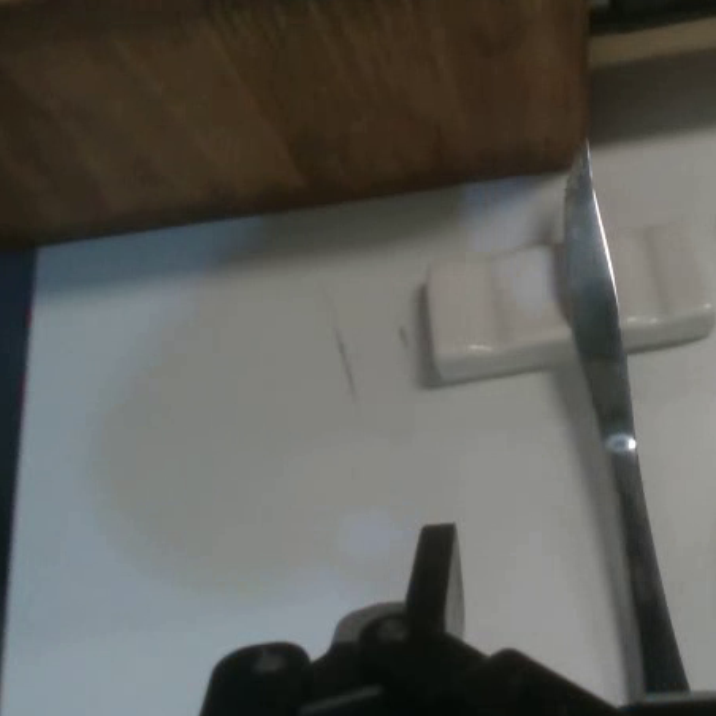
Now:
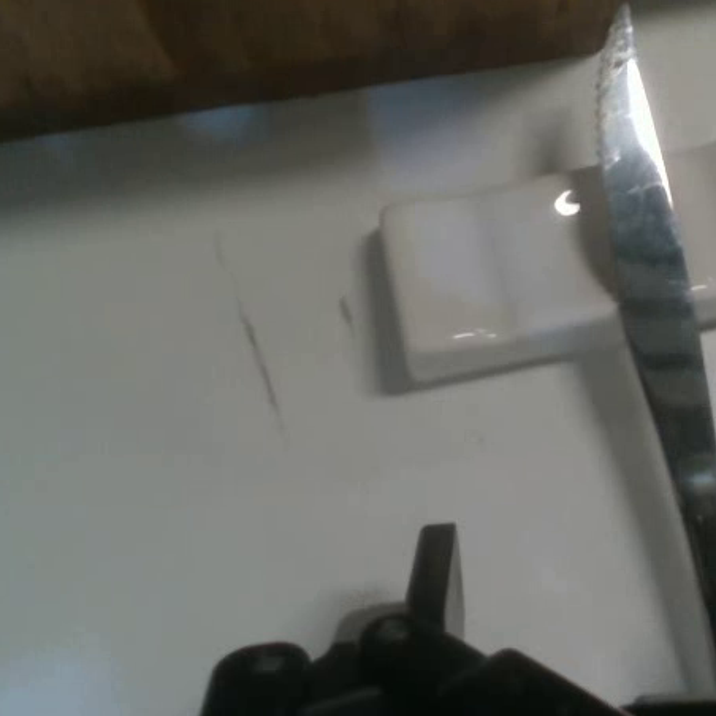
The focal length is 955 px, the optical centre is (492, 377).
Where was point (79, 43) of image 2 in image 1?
[246, 166]
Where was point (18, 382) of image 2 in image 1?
[198, 375]
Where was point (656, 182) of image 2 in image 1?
[600, 253]
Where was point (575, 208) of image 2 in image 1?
[553, 268]
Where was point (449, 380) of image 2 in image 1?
[467, 381]
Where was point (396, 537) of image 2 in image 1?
[426, 479]
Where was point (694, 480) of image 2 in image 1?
[621, 448]
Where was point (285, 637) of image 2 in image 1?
[353, 538]
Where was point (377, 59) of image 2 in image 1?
[431, 173]
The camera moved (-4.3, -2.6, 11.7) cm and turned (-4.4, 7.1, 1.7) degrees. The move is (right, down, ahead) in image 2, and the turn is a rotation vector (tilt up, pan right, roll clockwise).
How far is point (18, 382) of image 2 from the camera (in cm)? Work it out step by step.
Same point in image 1: (198, 375)
Lens distortion: small
Corrected for the turn = (198, 375) rotated by (4.4, -7.1, -1.7) degrees = (60, 311)
Parallax in y = 311 - 382 = -71 px
Pixels from centre = 311 - 377 = -66 px
Depth = (focal length * move down - pixels from centre * move ahead) / parallax = (955 * (-2.6) - (-66) * 11.7) / (-71) = (-2483 - (-772.2)) / (-71) = -1710.8 / (-71) = 24.1 cm
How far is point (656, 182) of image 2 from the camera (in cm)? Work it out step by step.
Same point in image 1: (600, 253)
Lens distortion: small
Corrected for the turn = (600, 253) rotated by (4.4, -7.1, -1.7) degrees = (477, 177)
Parallax in x = 477 - 656 = -179 px
Pixels from centre = 477 - 492 = -15 px
Depth = (focal length * move right - pixels from centre * move ahead) / parallax = (955 * (-4.3) - (-15) * 11.7) / (-179) = (-4106.5 - (-175.5)) / (-179) = -3931 / (-179) = 22.0 cm
